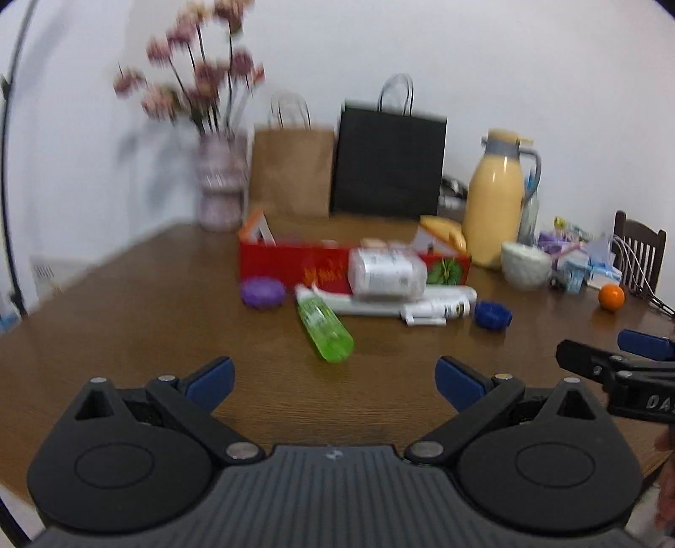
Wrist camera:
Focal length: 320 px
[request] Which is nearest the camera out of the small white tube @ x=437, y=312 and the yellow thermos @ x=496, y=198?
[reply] The small white tube
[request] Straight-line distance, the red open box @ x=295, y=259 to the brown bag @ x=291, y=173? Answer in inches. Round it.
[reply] 16 in
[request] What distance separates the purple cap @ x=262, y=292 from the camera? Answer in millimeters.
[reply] 363 mm
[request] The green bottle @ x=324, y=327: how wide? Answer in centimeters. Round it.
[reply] 3 cm
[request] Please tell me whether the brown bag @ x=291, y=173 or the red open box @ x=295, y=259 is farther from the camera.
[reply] The brown bag
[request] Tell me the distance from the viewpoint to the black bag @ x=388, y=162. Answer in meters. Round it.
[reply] 0.69 m
